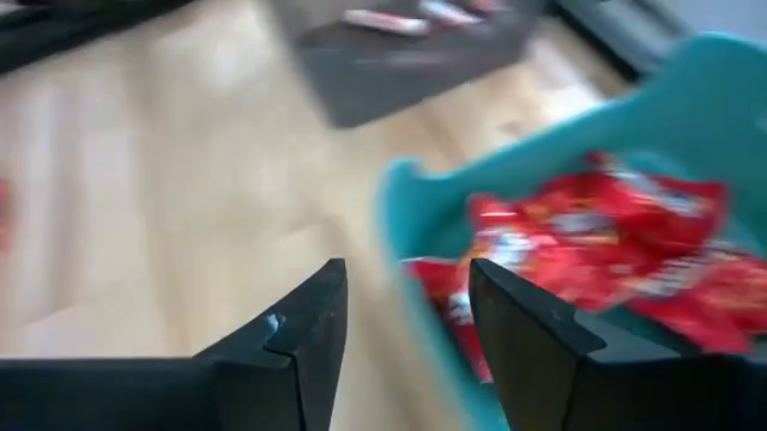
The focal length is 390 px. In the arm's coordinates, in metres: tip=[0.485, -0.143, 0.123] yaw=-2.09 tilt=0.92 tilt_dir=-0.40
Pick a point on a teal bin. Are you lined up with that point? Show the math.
Teal bin: pixel (683, 129)
Spot straight below the gripper: (436, 361)
Gap right in the image ~ 0.152 m
Gap up in the image ~ 0.115 m
Image right, in the arm's axes = (cos(yaw), sin(yaw)) = (cos(-2.09), sin(-2.09)) = (-0.496, -0.868)
Image up, in the arm's axes = (-sin(yaw), cos(yaw)) = (0.868, -0.496)
Move = gap right * image right + gap up * image up = 0.152 * (-0.496, -0.868) + 0.115 * (0.868, -0.496) = (0.024, -0.189) m
Goal = tip + move = (0.485, -0.143) + (0.024, -0.189) = (0.509, -0.332) m
Length of the move = sqrt(0.024**2 + (-0.189)**2) = 0.191 m
Lined up (within 0.02 m)? 0.191 >= 0.02, so no
